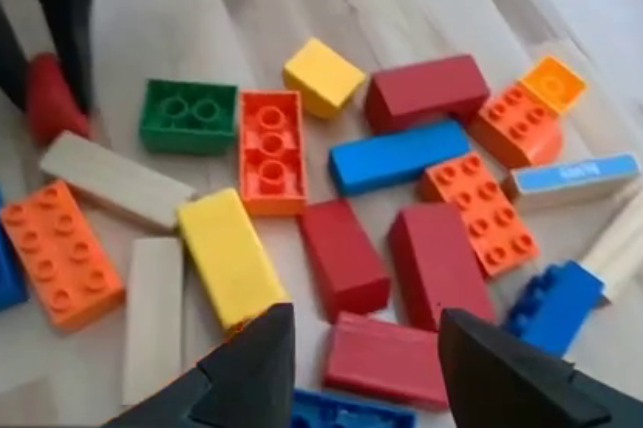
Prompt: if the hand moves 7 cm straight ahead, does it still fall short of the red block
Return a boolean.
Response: True

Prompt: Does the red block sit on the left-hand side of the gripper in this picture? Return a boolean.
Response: True

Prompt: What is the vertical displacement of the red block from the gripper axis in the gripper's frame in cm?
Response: up 4

